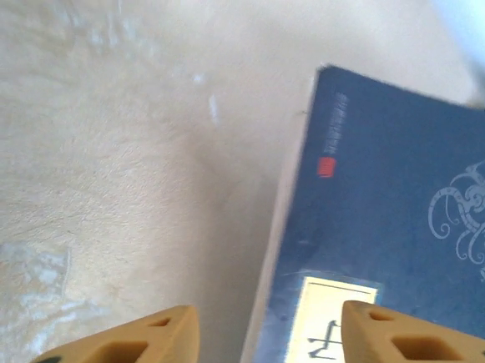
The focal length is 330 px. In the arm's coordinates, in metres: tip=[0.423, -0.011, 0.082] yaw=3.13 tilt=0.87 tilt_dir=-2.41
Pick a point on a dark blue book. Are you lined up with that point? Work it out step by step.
Dark blue book: pixel (401, 184)
Spot straight below the gripper: (166, 283)
Error right in the picture ≈ 0.058 m
Error up in the picture ≈ 0.043 m
Picture right, in the arm's axes = (cos(yaw), sin(yaw)) = (cos(3.13), sin(3.13)) = (-1.000, 0.012)
Picture up, in the arm's axes = (-sin(yaw), cos(yaw)) = (-0.012, -1.000)
Move = error right × picture right + error up × picture up = 0.058 × (-1.000, 0.012) + 0.043 × (-0.012, -1.000) = (-0.059, -0.042) m
Goal = tip + move = (0.423, -0.011) + (-0.059, -0.042) = (0.364, -0.053) m
Length of the move = √((-0.059)² + (-0.042)²) = 0.072 m
Lined up (within 0.02 m)? 0.072 ≥ 0.02, so no
